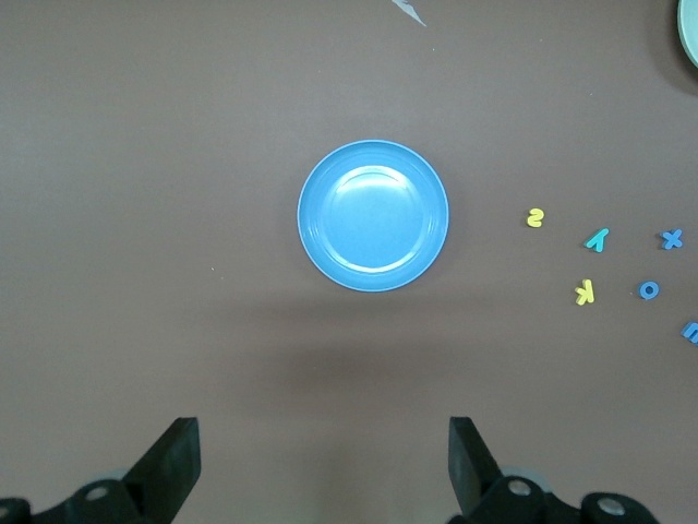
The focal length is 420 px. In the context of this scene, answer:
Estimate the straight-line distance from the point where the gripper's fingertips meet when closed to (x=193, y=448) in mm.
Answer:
48

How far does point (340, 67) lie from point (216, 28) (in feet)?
0.552

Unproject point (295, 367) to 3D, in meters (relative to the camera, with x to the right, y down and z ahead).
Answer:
(-0.083, 0.145, 0.610)

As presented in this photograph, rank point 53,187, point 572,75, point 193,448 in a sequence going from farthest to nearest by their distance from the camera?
1. point 53,187
2. point 572,75
3. point 193,448

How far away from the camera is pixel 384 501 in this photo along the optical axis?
0.638 metres

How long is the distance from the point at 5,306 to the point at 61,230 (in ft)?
0.470

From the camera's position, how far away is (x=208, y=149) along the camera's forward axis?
0.567 metres

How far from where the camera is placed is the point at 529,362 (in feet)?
1.970

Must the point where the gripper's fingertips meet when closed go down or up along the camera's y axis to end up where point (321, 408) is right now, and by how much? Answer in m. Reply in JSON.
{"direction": "down", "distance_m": 0.145}

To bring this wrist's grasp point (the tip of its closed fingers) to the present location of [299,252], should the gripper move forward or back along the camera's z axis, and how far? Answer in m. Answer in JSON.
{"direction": "forward", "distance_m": 0.421}

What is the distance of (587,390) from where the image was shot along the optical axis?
0.605 metres

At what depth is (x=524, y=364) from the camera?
601 mm

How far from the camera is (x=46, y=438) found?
63.6cm

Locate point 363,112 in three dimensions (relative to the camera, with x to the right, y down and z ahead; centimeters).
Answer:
(1.5, -20.2, 55.5)

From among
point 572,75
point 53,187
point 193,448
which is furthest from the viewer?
point 53,187

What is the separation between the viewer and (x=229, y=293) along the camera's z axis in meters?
0.596

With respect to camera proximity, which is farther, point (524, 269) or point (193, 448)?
point (524, 269)

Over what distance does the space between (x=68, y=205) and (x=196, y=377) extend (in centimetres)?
30.0

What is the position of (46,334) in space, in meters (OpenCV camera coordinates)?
(-0.447, 0.099, 0.611)

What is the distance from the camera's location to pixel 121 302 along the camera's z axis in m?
0.602

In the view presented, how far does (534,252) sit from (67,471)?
2.518ft

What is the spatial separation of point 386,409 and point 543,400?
22.8cm

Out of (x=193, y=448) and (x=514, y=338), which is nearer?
(x=193, y=448)

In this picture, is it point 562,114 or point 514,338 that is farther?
point 514,338

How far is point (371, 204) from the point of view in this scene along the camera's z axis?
568mm

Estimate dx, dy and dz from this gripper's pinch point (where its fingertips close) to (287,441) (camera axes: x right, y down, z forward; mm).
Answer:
(-87, 198, 463)

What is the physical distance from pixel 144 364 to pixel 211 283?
0.160m
